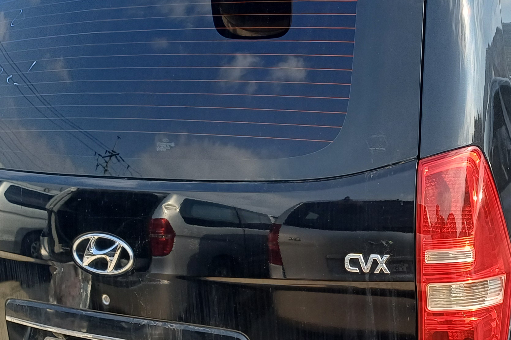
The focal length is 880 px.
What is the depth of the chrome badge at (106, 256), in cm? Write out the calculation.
Edge pixels: (72, 254), (132, 254)
Real size ≈ 13.9 cm
Size in the image = 132 − 72 = 60 px
Depth = focal length × real size ÷ size in the image = 880 × 13.9 ÷ 60 = 203.9 cm
